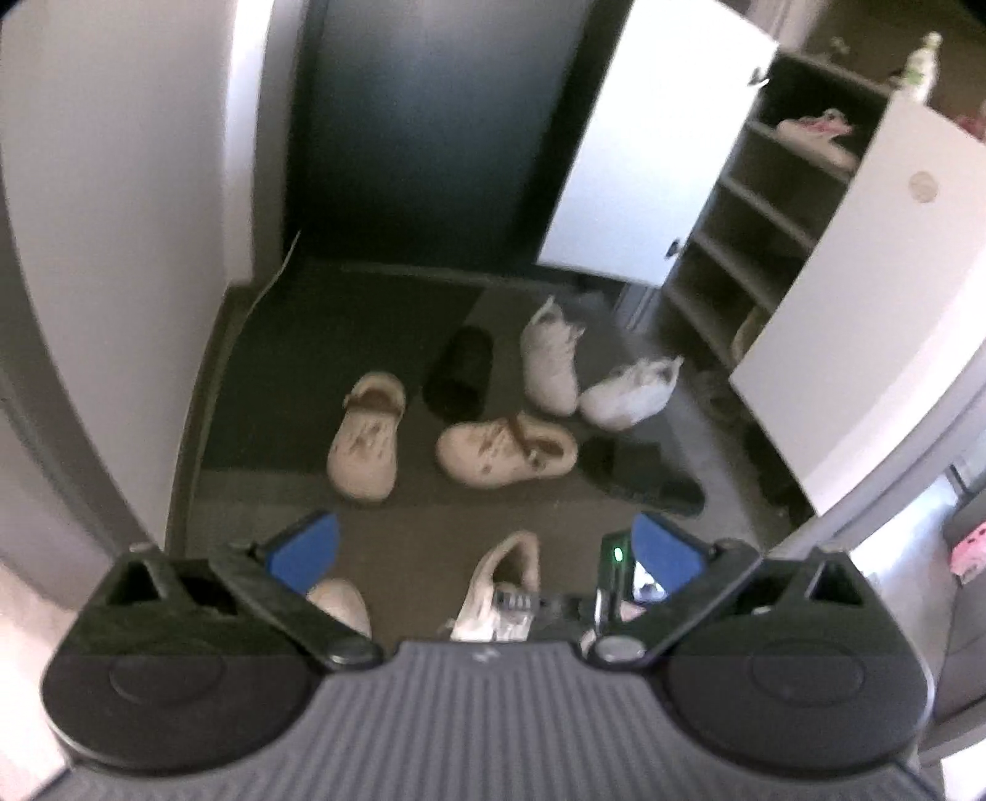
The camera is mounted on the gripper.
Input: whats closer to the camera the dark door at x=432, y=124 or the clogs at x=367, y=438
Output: The clogs.
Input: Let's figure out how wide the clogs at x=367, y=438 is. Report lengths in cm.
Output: Roughly 9.9 cm.
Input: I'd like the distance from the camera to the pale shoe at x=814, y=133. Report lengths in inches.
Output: Roughly 24.6 in.
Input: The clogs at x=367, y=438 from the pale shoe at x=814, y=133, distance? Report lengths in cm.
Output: Roughly 105.5 cm.
